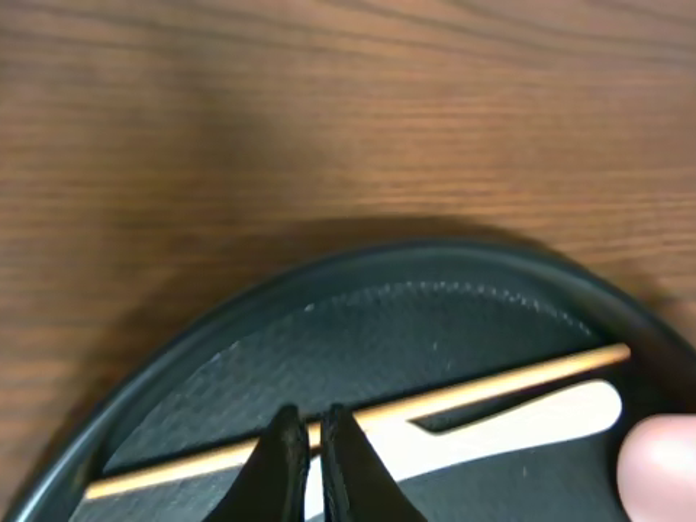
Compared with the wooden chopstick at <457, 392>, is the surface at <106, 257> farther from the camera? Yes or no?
no
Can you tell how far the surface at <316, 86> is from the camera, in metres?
About 0.220 m.
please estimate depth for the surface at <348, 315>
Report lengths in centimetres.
It's roughly 19.8 cm from the lens.
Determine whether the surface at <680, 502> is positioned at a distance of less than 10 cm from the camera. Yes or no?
no
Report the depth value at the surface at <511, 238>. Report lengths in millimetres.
Its depth is about 240 mm.
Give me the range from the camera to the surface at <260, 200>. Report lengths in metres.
I'd estimate 0.200 m.
